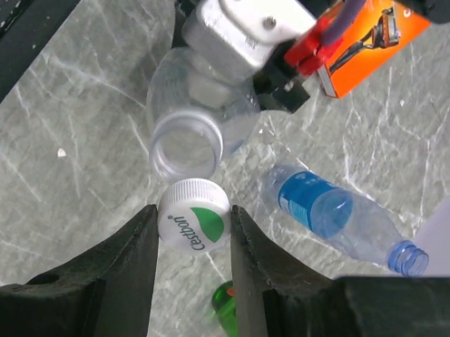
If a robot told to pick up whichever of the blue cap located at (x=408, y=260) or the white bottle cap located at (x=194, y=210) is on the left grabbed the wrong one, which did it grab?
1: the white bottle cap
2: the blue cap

2

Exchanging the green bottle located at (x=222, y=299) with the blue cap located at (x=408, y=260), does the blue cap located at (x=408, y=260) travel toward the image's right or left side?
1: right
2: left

2

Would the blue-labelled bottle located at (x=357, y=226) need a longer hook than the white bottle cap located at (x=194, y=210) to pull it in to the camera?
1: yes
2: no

1

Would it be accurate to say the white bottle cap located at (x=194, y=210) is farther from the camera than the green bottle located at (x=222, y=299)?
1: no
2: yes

1

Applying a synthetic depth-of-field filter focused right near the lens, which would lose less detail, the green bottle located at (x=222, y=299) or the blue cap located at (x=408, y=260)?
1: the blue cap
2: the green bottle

1

